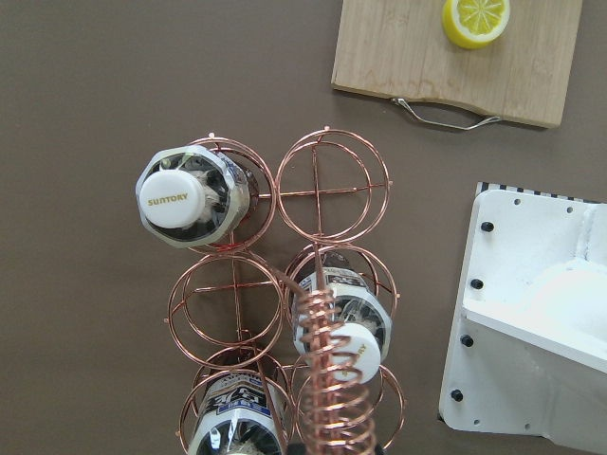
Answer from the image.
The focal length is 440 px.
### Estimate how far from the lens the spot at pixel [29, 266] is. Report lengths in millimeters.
424 mm.

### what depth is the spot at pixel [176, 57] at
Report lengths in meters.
0.42 m.

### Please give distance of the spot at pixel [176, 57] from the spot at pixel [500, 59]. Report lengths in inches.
13 in.

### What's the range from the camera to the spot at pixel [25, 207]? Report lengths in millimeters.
419 mm.

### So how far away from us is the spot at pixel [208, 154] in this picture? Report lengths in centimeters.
24 cm.

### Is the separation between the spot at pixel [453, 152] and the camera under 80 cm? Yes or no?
Yes.

